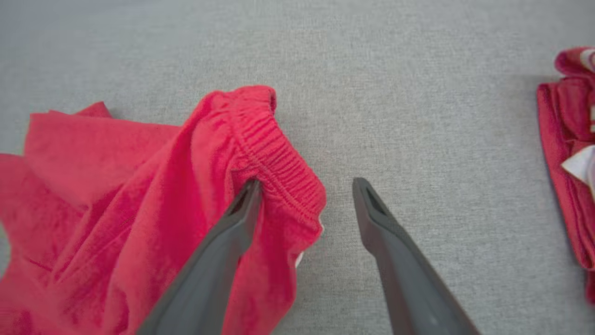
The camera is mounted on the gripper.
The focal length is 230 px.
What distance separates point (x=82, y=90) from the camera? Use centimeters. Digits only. 20.8
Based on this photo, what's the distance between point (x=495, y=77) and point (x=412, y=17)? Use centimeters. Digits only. 9.0
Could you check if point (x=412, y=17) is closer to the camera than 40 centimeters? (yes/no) Yes
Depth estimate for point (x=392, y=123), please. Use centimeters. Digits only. 17.2
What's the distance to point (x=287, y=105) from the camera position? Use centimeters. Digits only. 18.3
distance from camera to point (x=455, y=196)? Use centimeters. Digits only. 15.2
